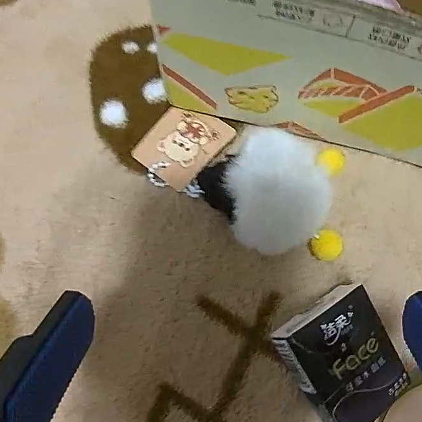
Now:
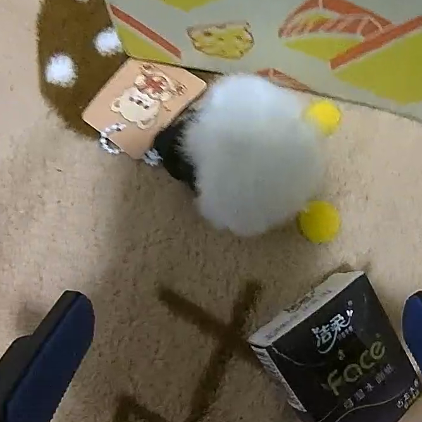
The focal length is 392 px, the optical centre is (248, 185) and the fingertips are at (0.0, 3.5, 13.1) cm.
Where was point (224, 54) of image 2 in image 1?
[253, 109]
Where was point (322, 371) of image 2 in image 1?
[328, 359]
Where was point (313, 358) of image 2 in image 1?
[321, 348]
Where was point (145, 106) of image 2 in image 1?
[186, 148]
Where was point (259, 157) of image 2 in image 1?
[283, 194]
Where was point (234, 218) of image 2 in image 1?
[261, 241]
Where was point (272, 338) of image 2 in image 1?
[290, 332]
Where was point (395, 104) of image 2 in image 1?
[391, 150]
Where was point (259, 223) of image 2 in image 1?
[280, 245]
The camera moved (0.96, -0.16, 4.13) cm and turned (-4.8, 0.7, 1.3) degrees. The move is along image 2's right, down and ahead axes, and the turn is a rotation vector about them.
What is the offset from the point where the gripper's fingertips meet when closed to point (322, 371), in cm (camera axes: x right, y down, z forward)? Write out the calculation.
Match in image 1: (328, 359)
Lens distortion: large, but it has little effect on this depth
Without the rotation = (328, 359) rotated by (4.8, -0.7, -1.3) degrees = (324, 319)
Shift in y = 319 − 371 = -52 px
Pixels from centre = 319 − 185 = 134 px
Depth = (focal length × move down − pixels from centre × move ahead) ÷ shift = (392 × (-0.16) − 134 × 4.13) ÷ (-52) = (-62.72 − 553.42) ÷ (-52) = -616.14 ÷ (-52) = 11.8 cm
Right of the camera ≈ 2.5 cm
Down from the camera ≈ 6.2 cm
Offset = (right, down, depth) − fingertips = (2.5, 6.2, 11.8) − (0.0, 3.5, 13.1) = (2.5, 2.7, -1.3) cm
Would closing now pinch that exact spot? no
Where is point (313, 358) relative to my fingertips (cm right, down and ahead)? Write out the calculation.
Match in image 1: (321, 348)
Lens distortion: large, but it has little effect on this depth
Without the rotation = (321, 348) rotated by (4.8, -0.7, -1.3) degrees = (317, 309)
Shift in y = 309 − 358 = -49 px
Pixels from centre = 309 − 185 = 124 px
Depth = (focal length × move down − pixels from centre × move ahead) ÷ shift = (392 × (-0.16) − 124 × 4.13) ÷ (-49) = (-62.72 − 512.12) ÷ (-49) = -574.84 ÷ (-49) = 11.7 cm
Right of the camera ≈ 2.1 cm
Down from the camera ≈ 5.6 cm
Offset = (right, down, depth) − fingertips = (2.1, 5.6, 11.7) − (0.0, 3.5, 13.1) = (2.1, 2.1, -1.4) cm
Would closing now pinch that exact spot? maybe
